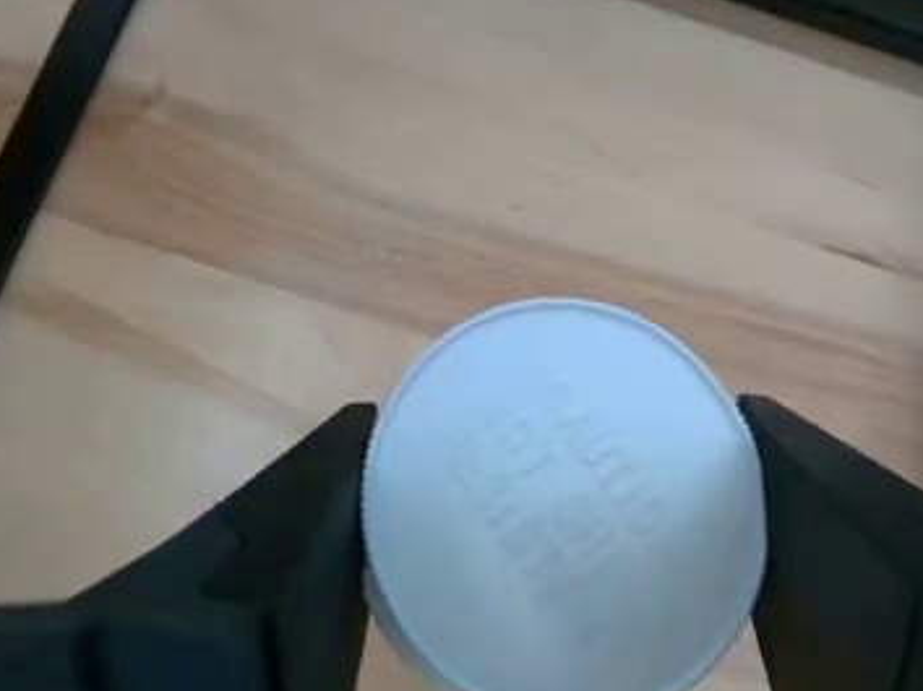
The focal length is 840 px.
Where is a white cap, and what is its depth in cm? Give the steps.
Pixel: (567, 530)
Endpoints: (363, 512), (762, 512)
Size in the image = 762 - 363 = 399 px
Real size ≈ 4.0 cm
Depth = focal length × real size / size in the image = 840 × 4.0 / 399 = 8.4 cm
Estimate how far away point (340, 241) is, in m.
0.16
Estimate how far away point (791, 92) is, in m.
0.18
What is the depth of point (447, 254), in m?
0.16
